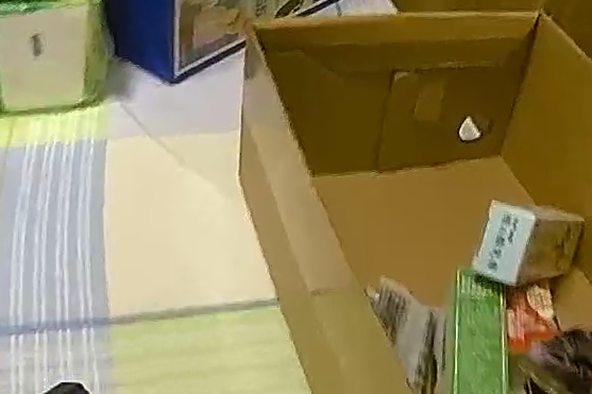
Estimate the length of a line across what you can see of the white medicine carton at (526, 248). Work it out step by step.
Real span ~ 4.4 cm
Edges: (515, 286), (538, 207)
Span in the image = sqrt((538 - 515)**2 + (286 - 207)**2) = 82 px
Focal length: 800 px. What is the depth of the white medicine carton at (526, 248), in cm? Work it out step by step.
Distance = focal length * real span / span in the image = 800 * 4.4 / 82 = 42.9 cm
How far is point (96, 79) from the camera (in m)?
0.60
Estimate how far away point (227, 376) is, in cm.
44.1
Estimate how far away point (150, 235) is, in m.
0.52
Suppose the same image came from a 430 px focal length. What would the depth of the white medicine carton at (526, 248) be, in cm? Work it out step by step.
Distance = focal length * real span / span in the image = 430 * 4.4 / 82 = 23.1 cm
